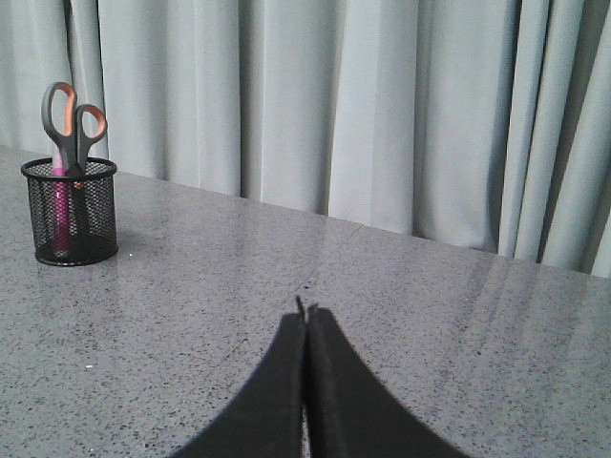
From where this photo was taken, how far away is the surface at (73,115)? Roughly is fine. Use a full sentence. Measured from the camera, the surface at (73,115) is 51 cm away.
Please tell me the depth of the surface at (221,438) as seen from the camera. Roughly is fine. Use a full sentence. The distance between the lens and the surface at (221,438) is 7 cm.
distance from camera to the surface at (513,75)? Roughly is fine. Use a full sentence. The camera depth at the surface at (513,75) is 61 cm.
